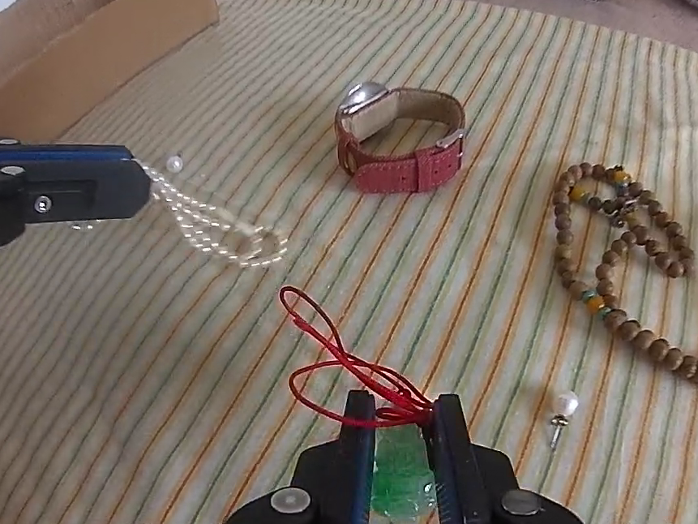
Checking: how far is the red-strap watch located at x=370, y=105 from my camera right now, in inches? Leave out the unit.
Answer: 8.7
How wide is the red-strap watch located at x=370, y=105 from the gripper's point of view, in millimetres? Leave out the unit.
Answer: 53
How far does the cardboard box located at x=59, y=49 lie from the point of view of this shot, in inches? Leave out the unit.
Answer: 8.9
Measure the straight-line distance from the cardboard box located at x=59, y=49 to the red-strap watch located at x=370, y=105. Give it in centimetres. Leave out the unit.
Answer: 19.8
